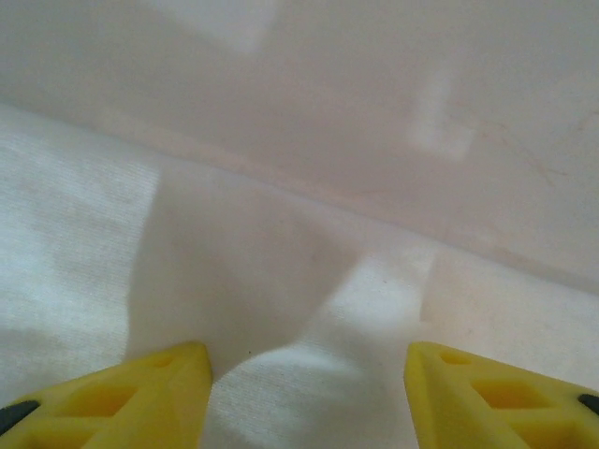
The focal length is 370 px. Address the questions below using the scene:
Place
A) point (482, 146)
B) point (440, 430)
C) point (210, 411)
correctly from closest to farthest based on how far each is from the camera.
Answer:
point (440, 430)
point (210, 411)
point (482, 146)

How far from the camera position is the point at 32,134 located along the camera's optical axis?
86 mm

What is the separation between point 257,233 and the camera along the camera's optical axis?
0.099 m

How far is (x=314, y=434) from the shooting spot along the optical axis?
10.1 centimetres

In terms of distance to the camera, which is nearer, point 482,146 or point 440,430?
point 440,430

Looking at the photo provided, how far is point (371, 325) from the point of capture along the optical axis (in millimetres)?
107

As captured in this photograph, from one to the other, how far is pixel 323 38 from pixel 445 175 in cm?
5.6

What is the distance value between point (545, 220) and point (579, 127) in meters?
0.038

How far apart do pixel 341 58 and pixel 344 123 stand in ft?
0.064

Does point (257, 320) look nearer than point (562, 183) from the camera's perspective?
Yes

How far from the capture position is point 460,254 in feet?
0.379

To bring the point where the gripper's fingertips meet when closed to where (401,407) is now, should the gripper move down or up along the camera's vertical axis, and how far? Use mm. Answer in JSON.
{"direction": "down", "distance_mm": 19}

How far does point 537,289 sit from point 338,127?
8.7 cm

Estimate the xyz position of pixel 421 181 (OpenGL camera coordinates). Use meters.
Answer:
(0.037, 0.013, -0.113)

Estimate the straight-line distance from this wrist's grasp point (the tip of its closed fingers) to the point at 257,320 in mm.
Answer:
16

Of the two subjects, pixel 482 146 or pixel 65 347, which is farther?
pixel 482 146

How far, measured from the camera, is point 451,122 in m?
0.117

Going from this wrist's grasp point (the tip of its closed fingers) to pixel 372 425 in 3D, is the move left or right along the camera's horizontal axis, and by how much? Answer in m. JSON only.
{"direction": "right", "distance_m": 0.019}

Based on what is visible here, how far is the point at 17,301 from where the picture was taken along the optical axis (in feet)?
0.276

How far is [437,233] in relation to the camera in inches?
4.49

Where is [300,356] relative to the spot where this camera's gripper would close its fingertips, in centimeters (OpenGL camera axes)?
(-0.1, -0.2, -0.7)

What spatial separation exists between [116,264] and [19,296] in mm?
22

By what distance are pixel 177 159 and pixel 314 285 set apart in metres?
0.050

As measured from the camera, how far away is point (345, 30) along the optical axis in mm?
109

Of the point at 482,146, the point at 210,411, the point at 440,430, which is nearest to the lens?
the point at 440,430

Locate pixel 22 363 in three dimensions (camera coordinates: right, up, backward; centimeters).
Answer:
(-6.4, -3.2, -8.4)

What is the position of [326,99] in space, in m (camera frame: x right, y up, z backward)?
(0.008, 0.036, -0.106)
